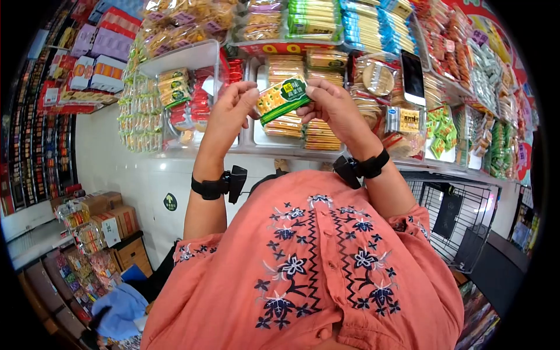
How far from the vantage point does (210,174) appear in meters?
0.285

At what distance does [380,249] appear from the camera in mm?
168

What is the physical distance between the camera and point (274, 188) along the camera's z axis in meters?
0.312

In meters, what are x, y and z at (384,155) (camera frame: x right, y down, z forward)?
(0.199, -0.031, 0.267)

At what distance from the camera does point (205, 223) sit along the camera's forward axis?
1.013ft

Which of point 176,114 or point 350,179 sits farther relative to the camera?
point 176,114

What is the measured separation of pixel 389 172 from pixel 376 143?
2.27 inches

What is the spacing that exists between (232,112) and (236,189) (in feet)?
0.465

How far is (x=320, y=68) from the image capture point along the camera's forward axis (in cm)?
43.5

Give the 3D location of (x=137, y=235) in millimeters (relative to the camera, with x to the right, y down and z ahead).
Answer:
(-1571, 735, 1607)

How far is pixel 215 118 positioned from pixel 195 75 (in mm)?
364

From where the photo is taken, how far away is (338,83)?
1.486 feet

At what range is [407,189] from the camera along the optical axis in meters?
0.262

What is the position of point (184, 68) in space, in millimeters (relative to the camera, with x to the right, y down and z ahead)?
(-260, -318, 431)

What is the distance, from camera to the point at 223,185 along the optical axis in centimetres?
31.8

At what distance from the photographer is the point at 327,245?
187 mm

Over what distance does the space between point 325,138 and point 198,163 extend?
33.9cm

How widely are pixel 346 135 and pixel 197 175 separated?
0.260 m

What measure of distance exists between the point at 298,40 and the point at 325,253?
0.448m
